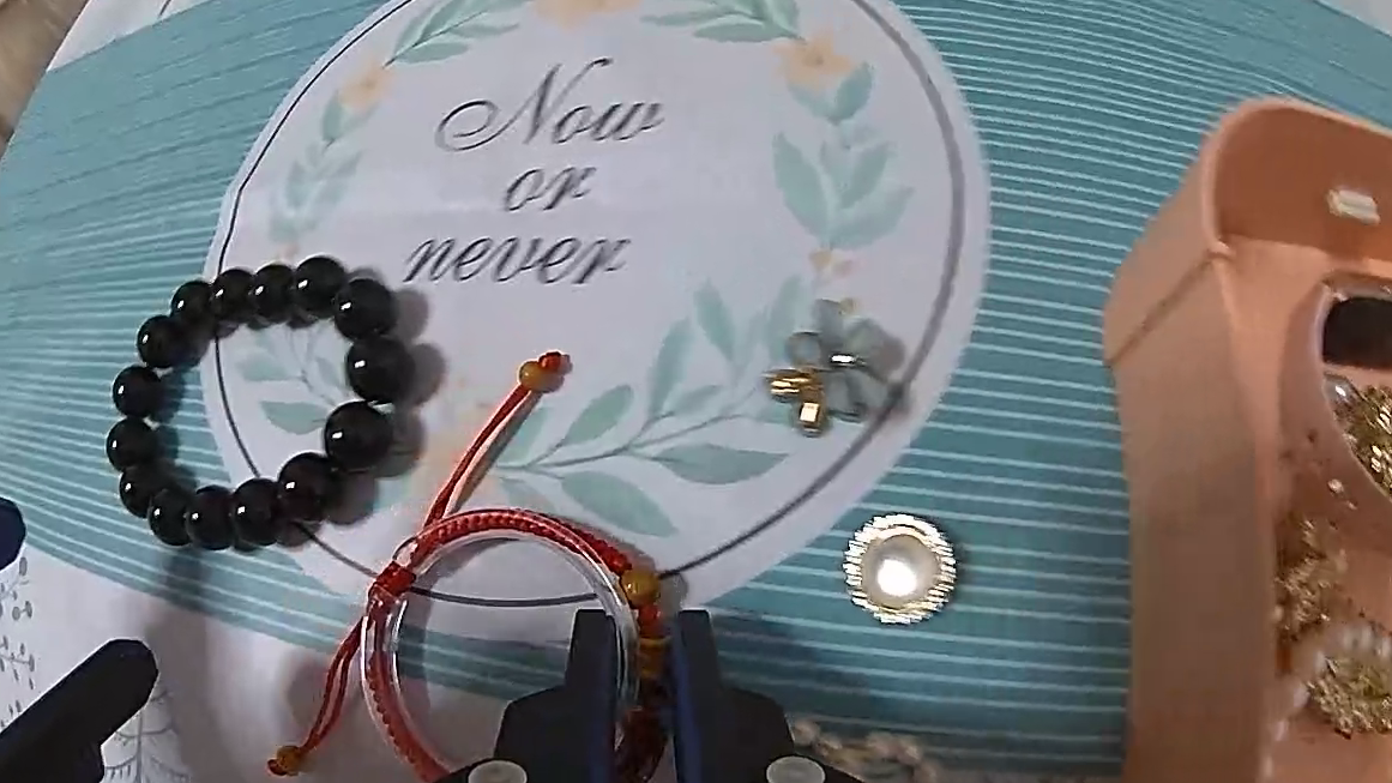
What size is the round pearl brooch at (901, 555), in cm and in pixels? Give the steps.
Real size ≈ 2.0 cm
Edge pixels: (893, 624), (906, 514)
Size in the image = √((906 − 893)² + (624 − 514)²) = 111 px
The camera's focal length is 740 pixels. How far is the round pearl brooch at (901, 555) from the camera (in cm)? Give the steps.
Depth = focal length × real size / size in the image = 740 × 2.0 / 111 = 13.3 cm
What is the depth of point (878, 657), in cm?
12.4
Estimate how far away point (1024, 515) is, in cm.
12.4
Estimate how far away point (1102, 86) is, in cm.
13.9
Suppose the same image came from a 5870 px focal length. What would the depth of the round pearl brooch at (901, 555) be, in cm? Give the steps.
Depth = focal length × real size / size in the image = 5870 × 2.0 / 111 = 105.8 cm
